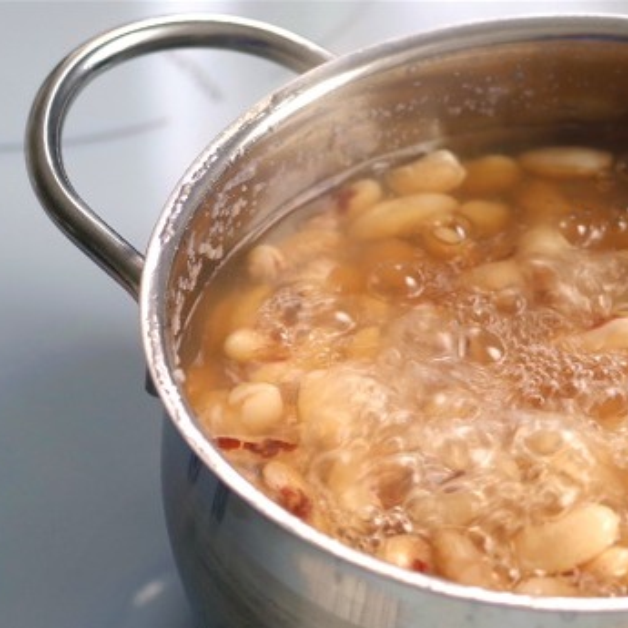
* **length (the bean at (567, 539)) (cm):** 2.0
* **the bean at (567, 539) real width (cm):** 1.0
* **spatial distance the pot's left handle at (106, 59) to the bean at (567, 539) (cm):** 14.5
